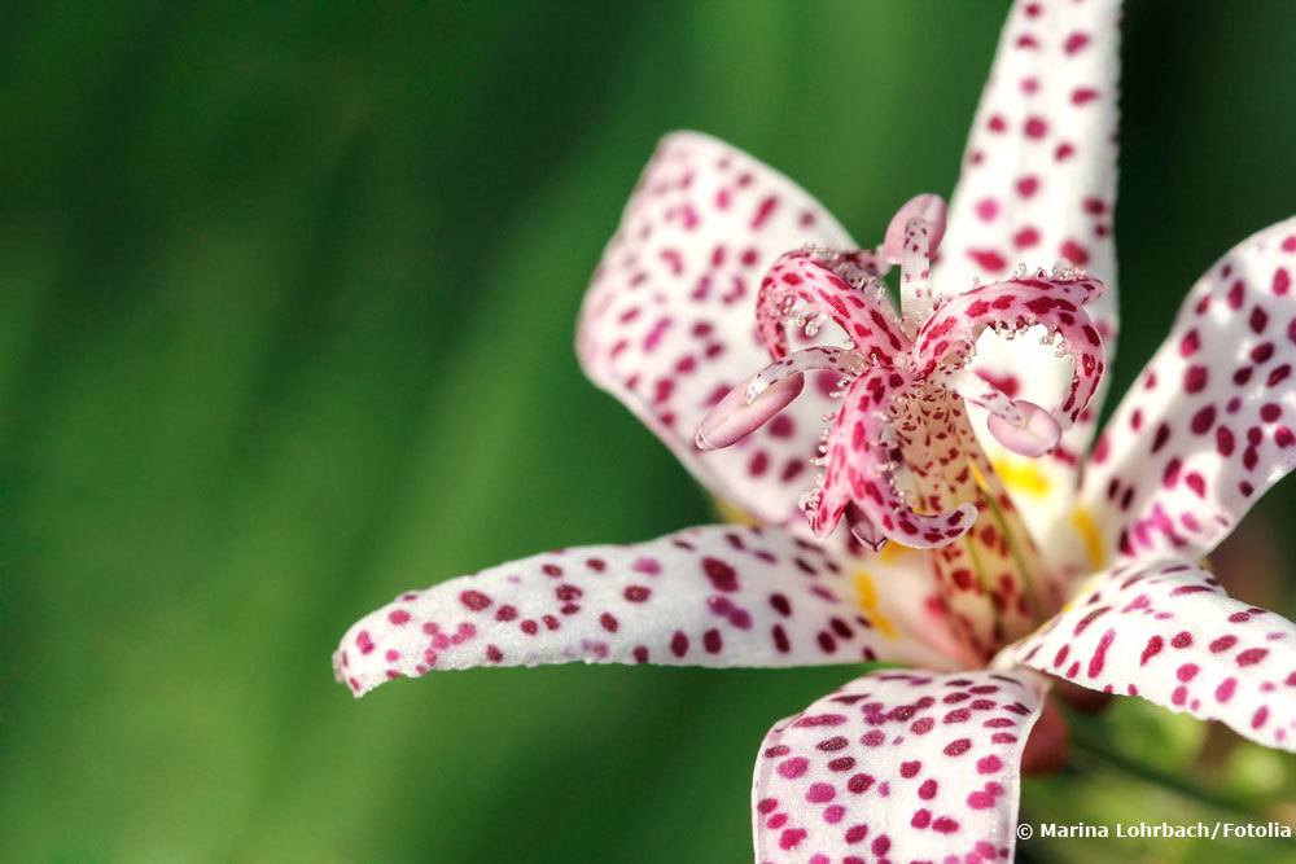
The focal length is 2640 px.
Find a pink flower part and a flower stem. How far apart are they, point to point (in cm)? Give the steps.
Pink flower part: pixel (634, 609), depth ≈ 10.7 cm
Flower stem: pixel (1152, 773), depth ≈ 12.3 cm
Gap across the image ≈ 2.5 cm
Depth gap = 12.3 − 10.7 = 1.6 cm
Straight-line distance = √(gap across the image² + depth gap²) = √(2.5² + 1.6²) = 3.0 cm
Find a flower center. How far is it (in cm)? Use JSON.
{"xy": [919, 409], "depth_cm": 11.0}
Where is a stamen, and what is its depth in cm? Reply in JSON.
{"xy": [769, 394], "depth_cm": 11.0}
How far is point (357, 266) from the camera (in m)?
0.135
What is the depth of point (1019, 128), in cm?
12.3
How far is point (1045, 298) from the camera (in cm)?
10.7
